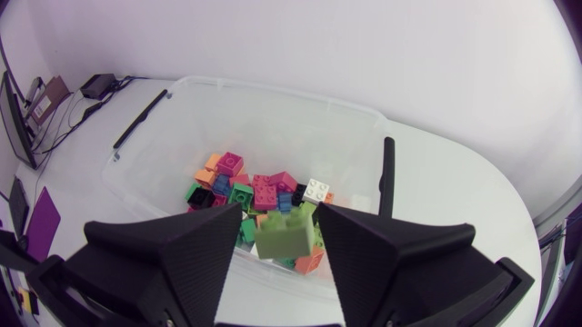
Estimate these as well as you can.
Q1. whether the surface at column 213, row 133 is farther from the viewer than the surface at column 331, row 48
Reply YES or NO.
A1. NO

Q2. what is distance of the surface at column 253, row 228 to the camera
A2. 0.274 m

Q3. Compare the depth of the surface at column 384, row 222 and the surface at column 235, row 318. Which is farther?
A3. the surface at column 235, row 318

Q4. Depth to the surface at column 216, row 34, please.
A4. 0.434 m

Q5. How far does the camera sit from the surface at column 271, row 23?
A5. 0.384 m

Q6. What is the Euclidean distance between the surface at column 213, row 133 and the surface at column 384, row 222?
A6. 0.296 m

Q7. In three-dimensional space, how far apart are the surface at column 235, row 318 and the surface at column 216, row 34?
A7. 0.581 m

